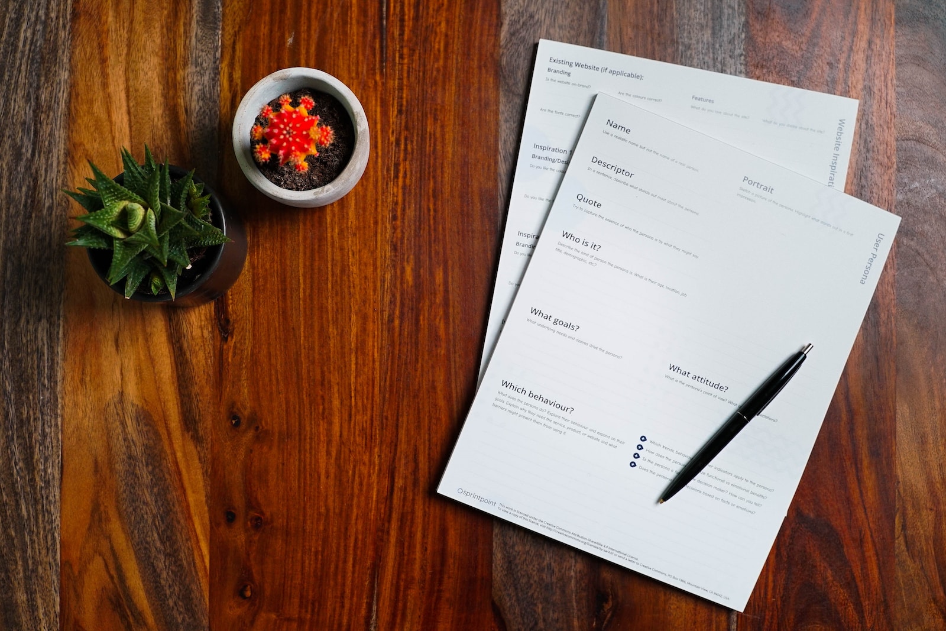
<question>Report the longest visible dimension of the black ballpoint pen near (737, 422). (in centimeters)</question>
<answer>Around 15.3 centimeters, longest side.</answer>
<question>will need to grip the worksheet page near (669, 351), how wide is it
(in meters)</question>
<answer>Maybe 0.232 meters.</answer>
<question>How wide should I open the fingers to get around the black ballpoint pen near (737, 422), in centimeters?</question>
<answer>Around 1.1 centimeters, I'd say.</answer>
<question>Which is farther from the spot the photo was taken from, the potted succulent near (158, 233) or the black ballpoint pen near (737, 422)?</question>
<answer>The black ballpoint pen, I'd say.</answer>
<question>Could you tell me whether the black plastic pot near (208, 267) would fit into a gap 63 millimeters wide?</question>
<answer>No</answer>
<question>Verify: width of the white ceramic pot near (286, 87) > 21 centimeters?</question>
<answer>No</answer>
